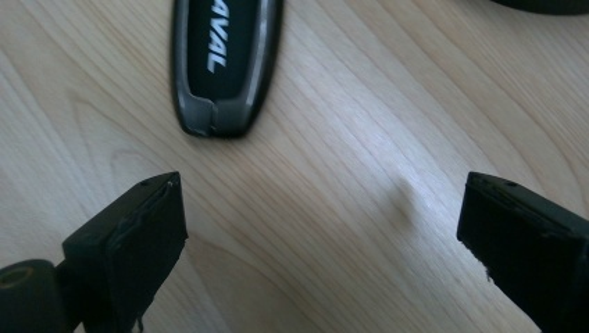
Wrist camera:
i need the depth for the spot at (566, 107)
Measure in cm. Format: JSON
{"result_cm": 12}
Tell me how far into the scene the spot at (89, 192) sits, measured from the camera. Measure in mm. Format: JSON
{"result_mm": 121}
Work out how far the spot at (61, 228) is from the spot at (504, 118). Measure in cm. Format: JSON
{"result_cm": 18}
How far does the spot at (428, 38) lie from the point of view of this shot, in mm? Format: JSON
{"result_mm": 124}
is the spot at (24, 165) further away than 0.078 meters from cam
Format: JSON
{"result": true}
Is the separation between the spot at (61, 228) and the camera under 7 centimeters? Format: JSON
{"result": false}
